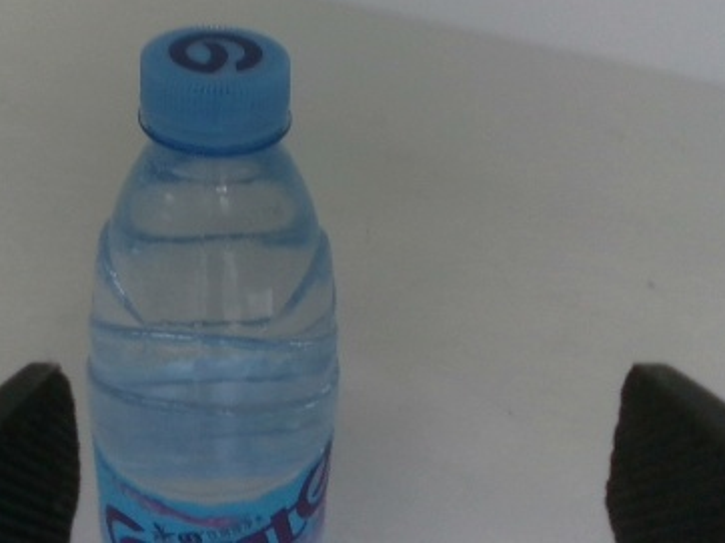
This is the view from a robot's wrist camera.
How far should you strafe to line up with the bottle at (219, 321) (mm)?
Left by 25 mm
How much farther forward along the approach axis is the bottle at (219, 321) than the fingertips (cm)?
Approximately 7.1 cm
